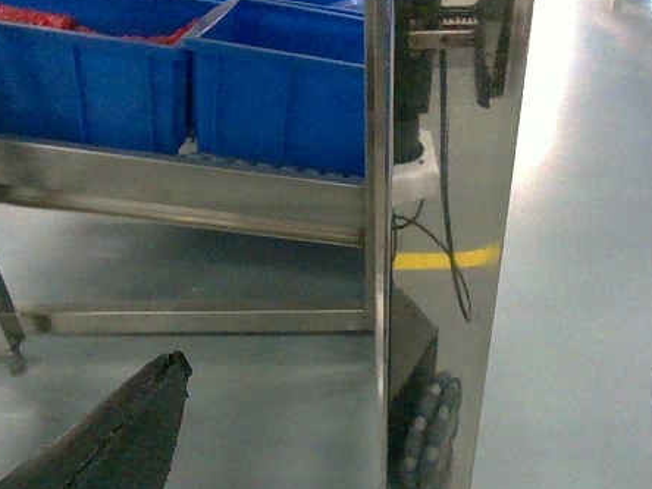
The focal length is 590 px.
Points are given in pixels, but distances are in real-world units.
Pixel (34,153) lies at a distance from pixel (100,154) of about 9.4 centimeters.
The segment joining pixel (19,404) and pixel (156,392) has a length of 91.6 centimeters.
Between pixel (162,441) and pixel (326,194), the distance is 77.0 centimeters.
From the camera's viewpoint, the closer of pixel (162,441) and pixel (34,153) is pixel (162,441).
